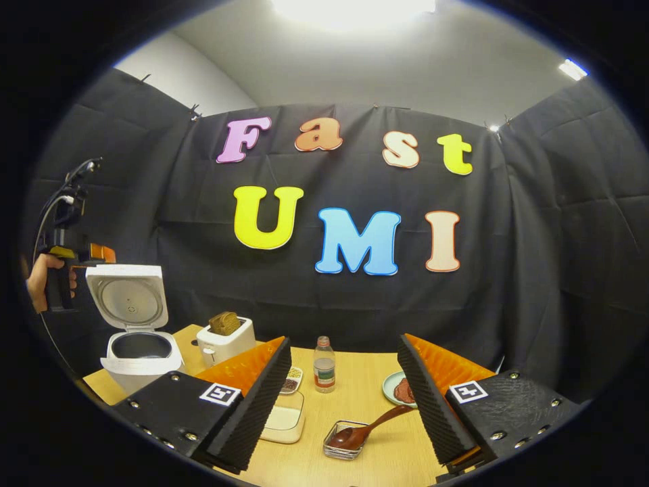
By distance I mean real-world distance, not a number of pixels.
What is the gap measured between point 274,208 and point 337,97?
65.60 inches

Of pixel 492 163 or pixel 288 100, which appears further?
pixel 288 100

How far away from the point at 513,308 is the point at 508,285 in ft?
0.404

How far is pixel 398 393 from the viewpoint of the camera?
16.86 inches

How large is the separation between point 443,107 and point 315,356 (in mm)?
2411

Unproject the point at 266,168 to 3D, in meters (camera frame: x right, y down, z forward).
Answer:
(-0.269, -0.386, 0.920)

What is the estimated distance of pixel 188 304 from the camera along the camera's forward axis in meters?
0.872

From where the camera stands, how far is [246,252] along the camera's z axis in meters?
0.885

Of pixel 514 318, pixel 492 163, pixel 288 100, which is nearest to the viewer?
pixel 514 318

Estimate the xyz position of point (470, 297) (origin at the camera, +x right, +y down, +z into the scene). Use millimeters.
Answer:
(634, 271, 772)

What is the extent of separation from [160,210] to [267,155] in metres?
0.665

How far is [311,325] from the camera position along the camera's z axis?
0.836 m

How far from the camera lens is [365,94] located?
158.2 cm

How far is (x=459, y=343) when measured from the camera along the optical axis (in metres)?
0.720

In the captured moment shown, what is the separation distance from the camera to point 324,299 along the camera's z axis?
842 mm

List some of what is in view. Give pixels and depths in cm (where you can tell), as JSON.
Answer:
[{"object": "plate", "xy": [389, 391], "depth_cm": 44.9}, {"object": "small grain dish", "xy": [292, 379], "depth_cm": 52.5}, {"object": "small wire basket", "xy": [345, 439]}, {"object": "rice cooker", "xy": [140, 352]}, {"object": "toaster", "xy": [224, 342], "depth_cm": 49.6}]

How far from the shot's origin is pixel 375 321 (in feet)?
2.664

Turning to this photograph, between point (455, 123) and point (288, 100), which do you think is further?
point (288, 100)
